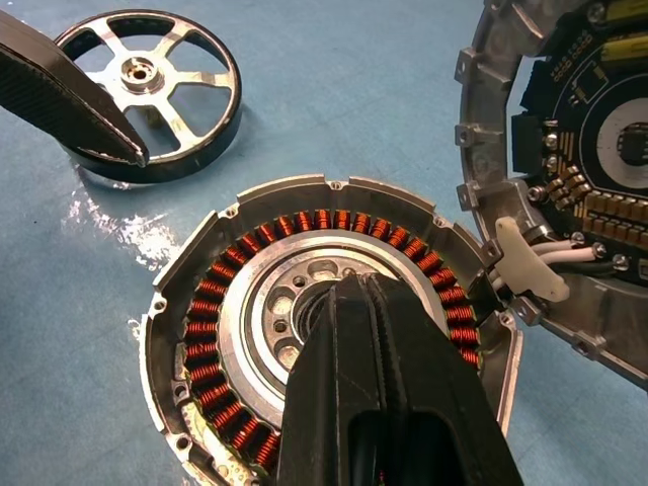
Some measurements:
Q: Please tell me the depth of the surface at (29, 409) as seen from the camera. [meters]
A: About 0.12 meters
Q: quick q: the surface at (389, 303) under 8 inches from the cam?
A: Yes
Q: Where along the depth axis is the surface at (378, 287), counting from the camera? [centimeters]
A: About 9 centimeters
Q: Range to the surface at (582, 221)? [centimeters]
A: About 9 centimeters
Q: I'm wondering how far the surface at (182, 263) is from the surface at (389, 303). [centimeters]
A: About 6 centimeters
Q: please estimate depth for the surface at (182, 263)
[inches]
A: About 5 inches
